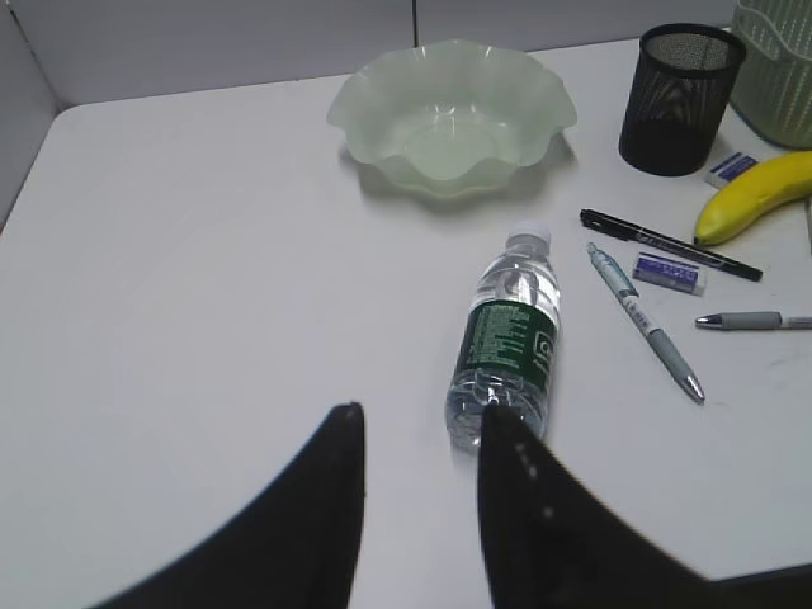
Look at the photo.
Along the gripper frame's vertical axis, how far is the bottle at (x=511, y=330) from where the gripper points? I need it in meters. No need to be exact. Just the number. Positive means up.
-0.09
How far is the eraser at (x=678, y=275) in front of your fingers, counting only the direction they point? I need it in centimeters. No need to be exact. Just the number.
33
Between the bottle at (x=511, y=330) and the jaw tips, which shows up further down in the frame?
the jaw tips
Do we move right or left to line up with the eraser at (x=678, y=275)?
right
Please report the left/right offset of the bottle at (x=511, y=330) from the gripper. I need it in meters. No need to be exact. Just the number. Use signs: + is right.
0.06
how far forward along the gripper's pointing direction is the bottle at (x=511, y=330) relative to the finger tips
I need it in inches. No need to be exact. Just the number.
9
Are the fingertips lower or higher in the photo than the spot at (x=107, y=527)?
higher
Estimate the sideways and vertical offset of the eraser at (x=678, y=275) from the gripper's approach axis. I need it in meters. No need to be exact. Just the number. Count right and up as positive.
[0.19, -0.09]
